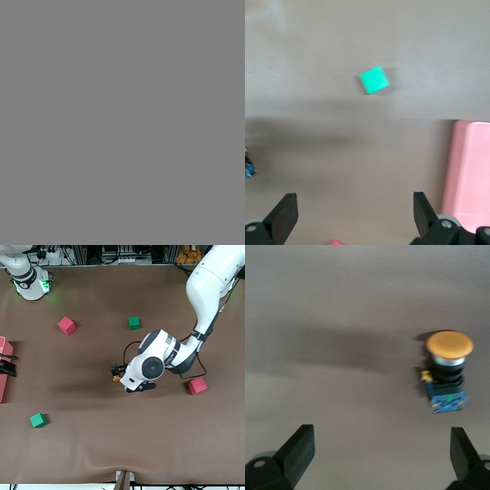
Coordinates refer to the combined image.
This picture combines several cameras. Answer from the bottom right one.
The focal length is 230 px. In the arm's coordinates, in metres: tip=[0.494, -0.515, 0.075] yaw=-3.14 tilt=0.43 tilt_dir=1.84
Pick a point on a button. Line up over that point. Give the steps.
Button: pixel (448, 370)
Spot straight below the gripper: (376, 374)
Error right in the image ≈ 0.063 m
Error up in the image ≈ 0.017 m
Image right, in the arm's axes = (cos(yaw), sin(yaw)) = (cos(-3.14), sin(-3.14)) = (-1.000, -0.002)
Image up, in the arm's axes = (-sin(yaw), cos(yaw)) = (0.002, -1.000)
Move = error right × image right + error up × image up = 0.063 × (-1.000, -0.002) + 0.017 × (0.002, -1.000) = (-0.063, -0.017) m
Target = tip + move = (0.494, -0.515) + (-0.063, -0.017) = (0.431, -0.532) m
Distance to move = √((-0.063)² + (-0.017)²) = 0.065 m
Lined up to begin with (within 0.02 m)? 0.065 ≥ 0.02, so no
